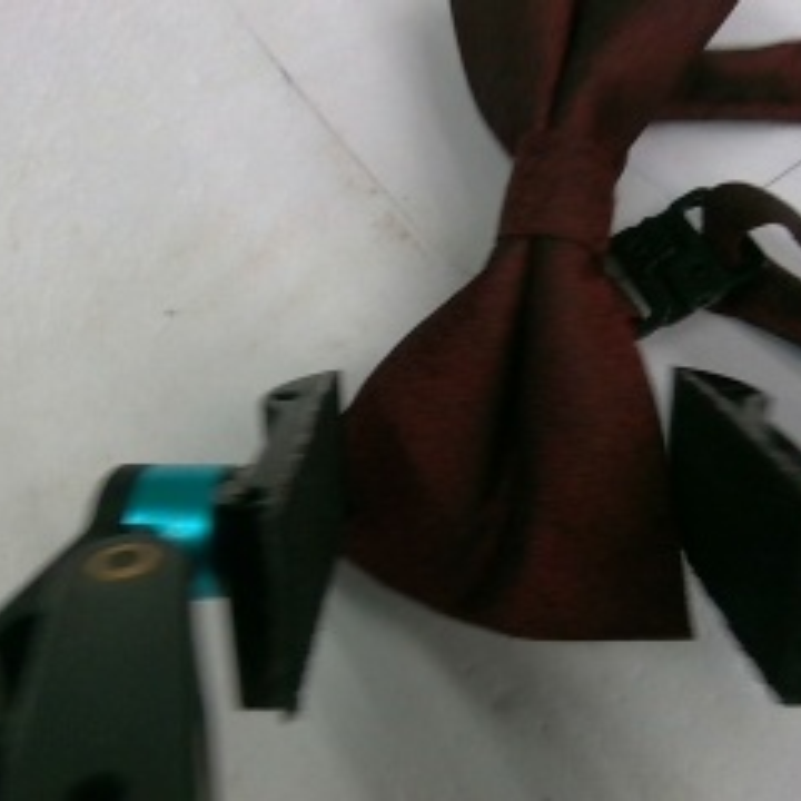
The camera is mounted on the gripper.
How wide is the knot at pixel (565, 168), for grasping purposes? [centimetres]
Around 1.3 centimetres.

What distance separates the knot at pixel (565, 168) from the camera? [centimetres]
Around 9.0 centimetres.

